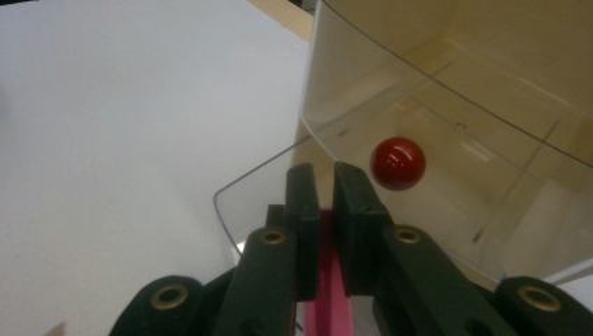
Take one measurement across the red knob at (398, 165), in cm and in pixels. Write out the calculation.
Real span ≈ 1.7 cm
Edges: (398, 137), (398, 191)
Span in the image = 191 − 137 = 54 px
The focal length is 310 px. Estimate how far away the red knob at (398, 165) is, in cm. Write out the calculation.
Distance from the camera = focal length × real span / span in the image = 310 × 1.7 / 54 = 9.8 cm
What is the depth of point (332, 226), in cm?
9.3
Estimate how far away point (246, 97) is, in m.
0.326
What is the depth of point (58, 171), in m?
0.241
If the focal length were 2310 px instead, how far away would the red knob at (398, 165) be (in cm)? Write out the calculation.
Distance from the camera = focal length × real span / span in the image = 2310 × 1.7 / 54 = 72.7 cm
